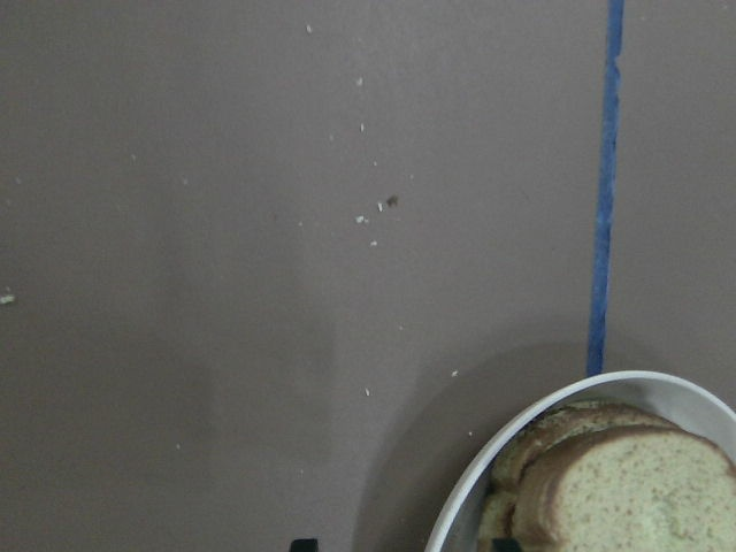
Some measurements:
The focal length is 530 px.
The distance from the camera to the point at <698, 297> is 278 mm.
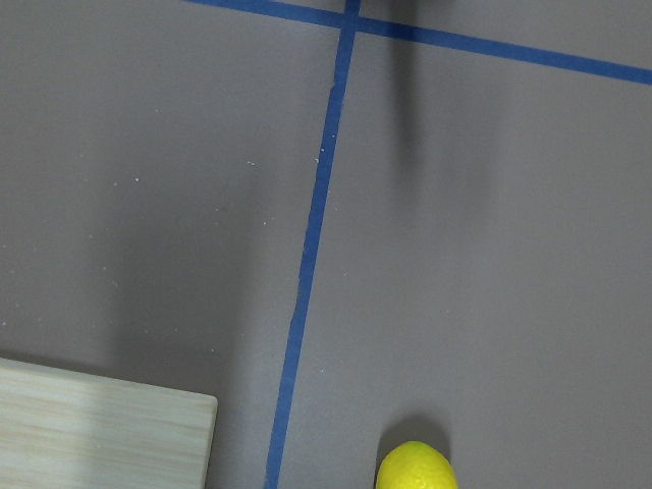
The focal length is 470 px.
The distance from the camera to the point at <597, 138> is 323 mm.
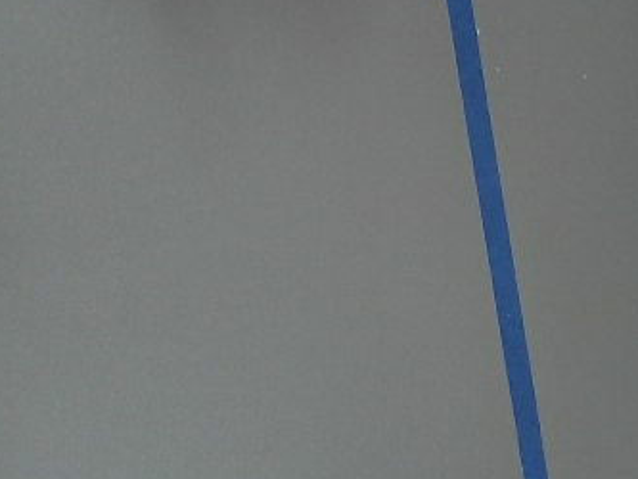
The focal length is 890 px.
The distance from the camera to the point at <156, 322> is 375 mm.
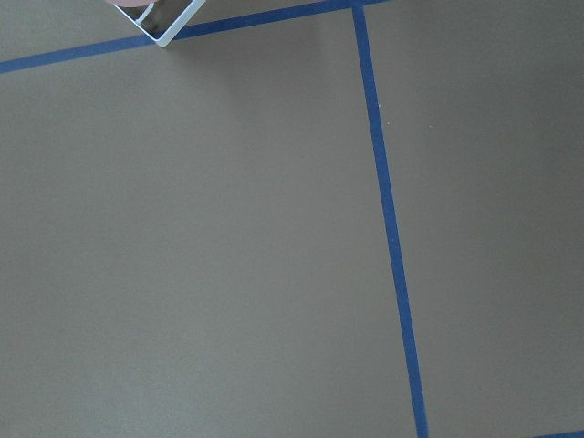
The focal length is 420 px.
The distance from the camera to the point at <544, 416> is 370 mm.
